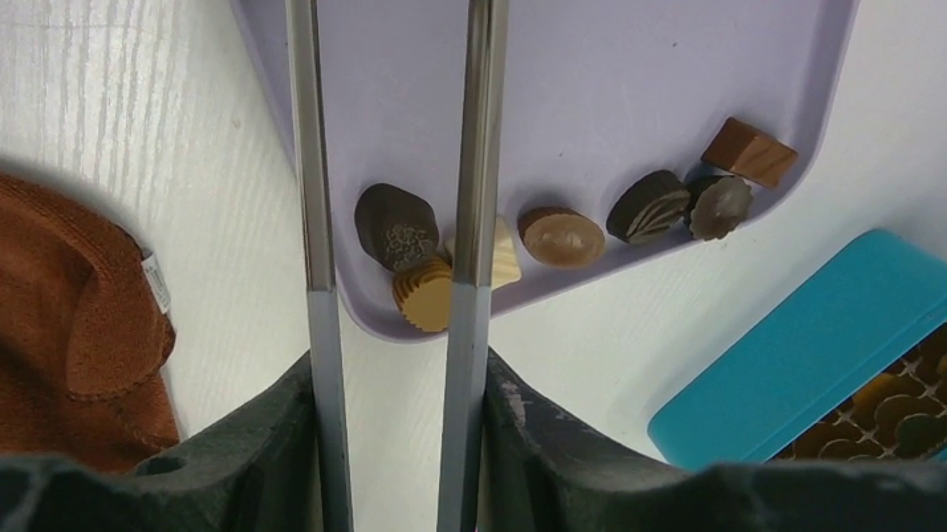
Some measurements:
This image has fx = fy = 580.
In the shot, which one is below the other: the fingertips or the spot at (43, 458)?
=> In the shot, the spot at (43, 458) is below the fingertips.
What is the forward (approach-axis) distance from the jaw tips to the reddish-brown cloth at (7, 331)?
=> 1.4 in ahead.
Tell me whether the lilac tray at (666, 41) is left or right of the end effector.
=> Right, judging by the image.
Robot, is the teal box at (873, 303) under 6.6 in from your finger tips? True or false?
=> false
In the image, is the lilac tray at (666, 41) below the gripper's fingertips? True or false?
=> False.
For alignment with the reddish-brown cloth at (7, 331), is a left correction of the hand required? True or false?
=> true
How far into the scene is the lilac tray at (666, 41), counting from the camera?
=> Estimated at 8.5 in.
